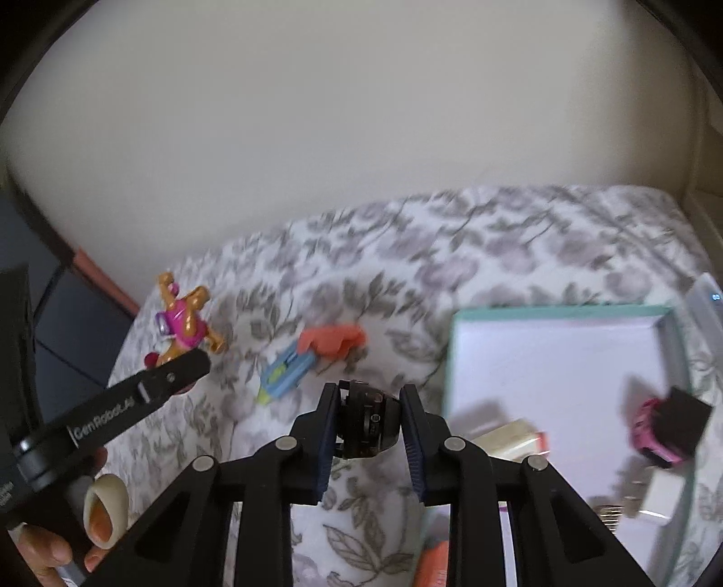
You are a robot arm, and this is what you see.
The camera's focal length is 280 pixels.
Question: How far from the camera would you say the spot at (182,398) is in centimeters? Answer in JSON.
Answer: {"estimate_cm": 35.1}

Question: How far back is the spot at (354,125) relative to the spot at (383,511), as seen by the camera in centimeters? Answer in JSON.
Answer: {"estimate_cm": 14.2}

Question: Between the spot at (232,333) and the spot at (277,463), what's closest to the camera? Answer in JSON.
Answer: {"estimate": "spot at (277,463)"}

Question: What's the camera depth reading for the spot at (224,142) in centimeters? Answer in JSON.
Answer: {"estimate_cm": 37.8}

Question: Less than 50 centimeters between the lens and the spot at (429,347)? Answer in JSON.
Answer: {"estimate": true}

